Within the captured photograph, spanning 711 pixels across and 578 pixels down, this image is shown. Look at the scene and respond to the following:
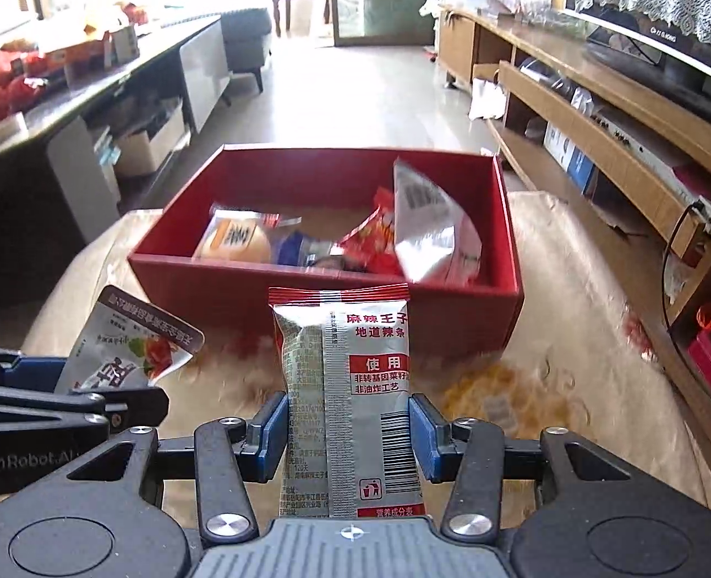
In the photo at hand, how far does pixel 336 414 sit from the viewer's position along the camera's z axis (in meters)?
0.13

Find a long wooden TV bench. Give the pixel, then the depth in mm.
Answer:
[654,107], 423 mm

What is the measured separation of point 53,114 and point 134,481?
64.2 cm

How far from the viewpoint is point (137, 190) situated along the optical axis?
0.78 meters

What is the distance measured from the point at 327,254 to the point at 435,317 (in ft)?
0.41

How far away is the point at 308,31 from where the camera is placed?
274.7 cm

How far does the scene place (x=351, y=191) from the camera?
402 mm

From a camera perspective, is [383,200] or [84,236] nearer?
[383,200]

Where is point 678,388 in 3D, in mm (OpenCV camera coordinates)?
(449, 132, 424)

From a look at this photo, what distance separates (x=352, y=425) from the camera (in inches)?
5.17

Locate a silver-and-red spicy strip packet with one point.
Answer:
(346, 394)

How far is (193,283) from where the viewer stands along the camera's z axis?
0.28 metres

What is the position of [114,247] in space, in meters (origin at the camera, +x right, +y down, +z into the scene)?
(-0.269, -0.049, 0.399)

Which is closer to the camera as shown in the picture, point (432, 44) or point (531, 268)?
point (531, 268)

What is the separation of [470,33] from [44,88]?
1.25 metres

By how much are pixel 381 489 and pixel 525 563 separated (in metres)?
0.09

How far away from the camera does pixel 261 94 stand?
62.88 inches

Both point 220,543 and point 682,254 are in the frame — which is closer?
point 220,543

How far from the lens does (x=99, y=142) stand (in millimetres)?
612
